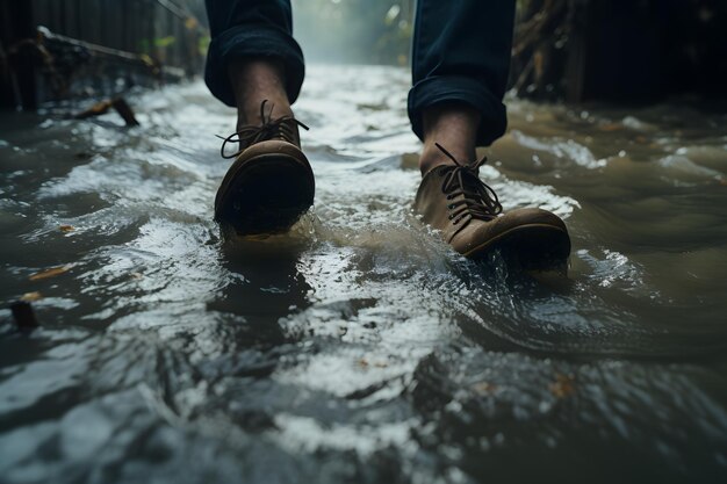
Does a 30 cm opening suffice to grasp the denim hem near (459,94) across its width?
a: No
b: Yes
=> b
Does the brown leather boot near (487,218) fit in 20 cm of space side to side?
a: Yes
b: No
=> a
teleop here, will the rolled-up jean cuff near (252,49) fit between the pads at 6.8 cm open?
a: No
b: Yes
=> a
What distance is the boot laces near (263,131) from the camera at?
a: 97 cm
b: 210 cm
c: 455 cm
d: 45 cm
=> a
